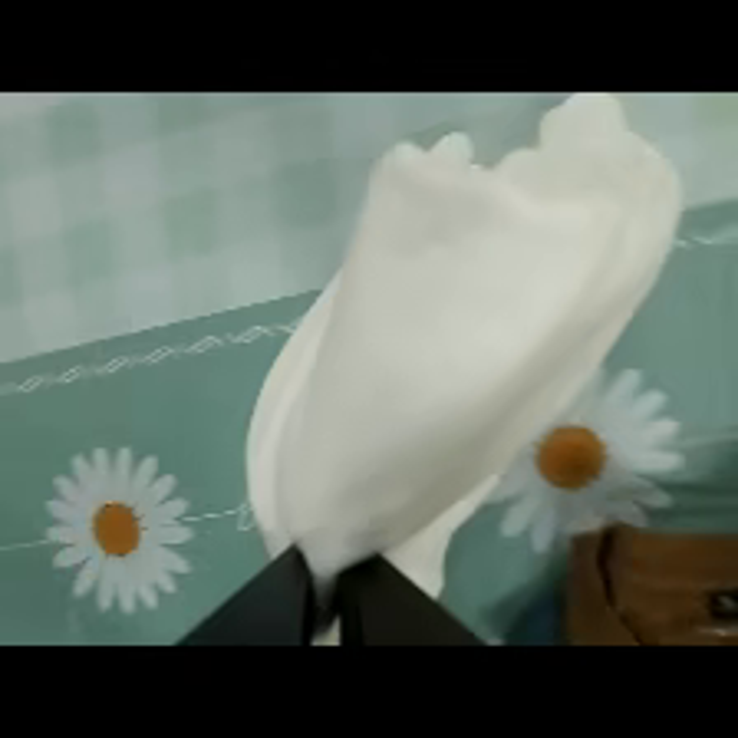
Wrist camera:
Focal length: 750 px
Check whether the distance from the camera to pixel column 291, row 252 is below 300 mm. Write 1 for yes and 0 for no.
0

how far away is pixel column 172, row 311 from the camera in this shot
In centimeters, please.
Approx. 52 cm

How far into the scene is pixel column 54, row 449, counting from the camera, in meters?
Approx. 0.56 m

